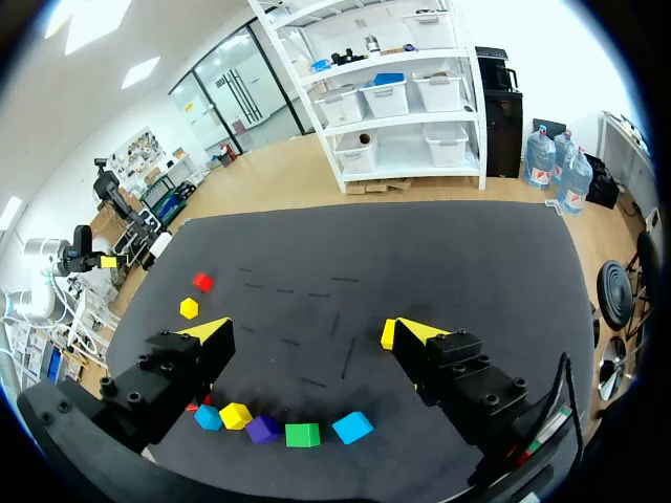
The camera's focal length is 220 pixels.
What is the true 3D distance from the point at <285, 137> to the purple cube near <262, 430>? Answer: Just about 3557 millimeters.
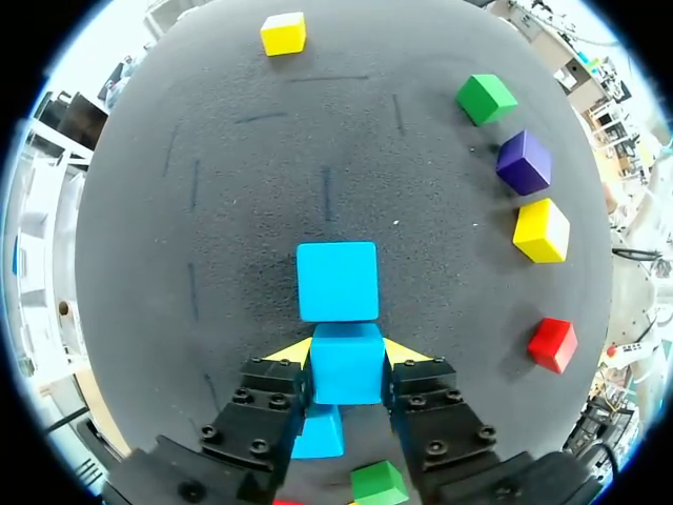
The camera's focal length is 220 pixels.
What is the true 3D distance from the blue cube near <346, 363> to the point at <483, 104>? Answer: Just about 172 millimeters.
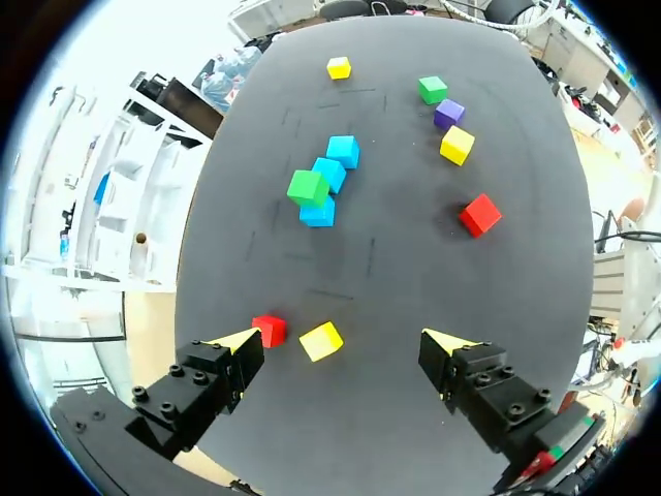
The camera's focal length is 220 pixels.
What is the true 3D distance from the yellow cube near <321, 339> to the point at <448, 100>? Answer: Just about 317 millimeters.
